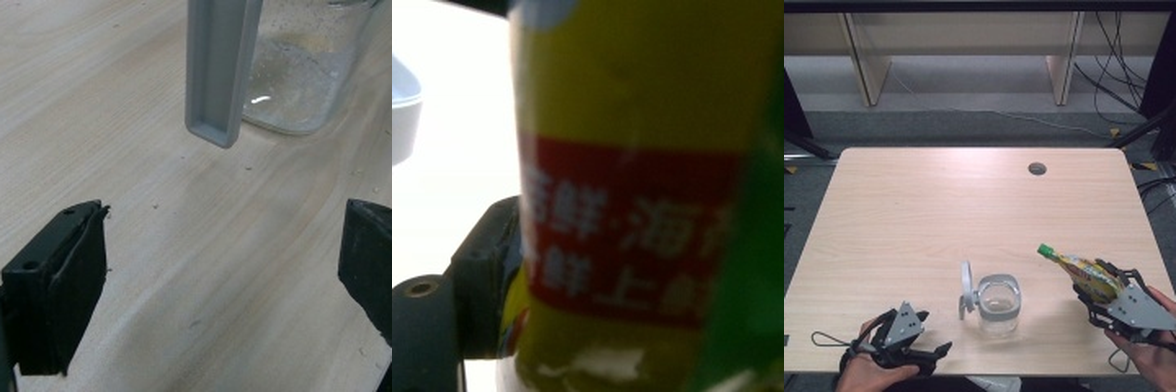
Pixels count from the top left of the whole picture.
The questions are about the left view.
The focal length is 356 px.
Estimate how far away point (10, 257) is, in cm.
14.0
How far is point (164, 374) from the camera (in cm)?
11.8
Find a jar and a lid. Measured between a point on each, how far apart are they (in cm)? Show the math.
Jar: pixel (303, 69), depth ~ 19.3 cm
Lid: pixel (221, 69), depth ~ 12.0 cm
Offset in the image plane ~ 5.6 cm
Depth offset = 19.3 - 12.0 = 7.3 cm
Distance = sqrt(offset in the image plane**2 + depth offset**2) = sqrt(5.6**2 + 7.3**2) = 9.2 cm
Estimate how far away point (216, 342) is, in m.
0.124
